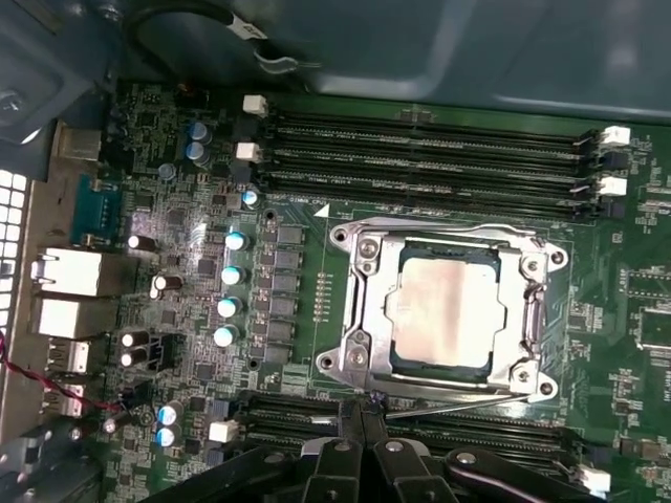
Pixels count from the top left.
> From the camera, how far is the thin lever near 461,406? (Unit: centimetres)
approximately 17.7 centimetres
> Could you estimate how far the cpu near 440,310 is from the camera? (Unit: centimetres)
approximately 17.4 centimetres
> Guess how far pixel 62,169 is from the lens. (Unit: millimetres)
approximately 169 millimetres
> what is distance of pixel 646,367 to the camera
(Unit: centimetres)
approximately 17.7 centimetres
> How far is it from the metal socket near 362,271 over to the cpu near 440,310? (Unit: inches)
approximately 1.4 inches
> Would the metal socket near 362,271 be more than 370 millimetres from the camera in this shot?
no
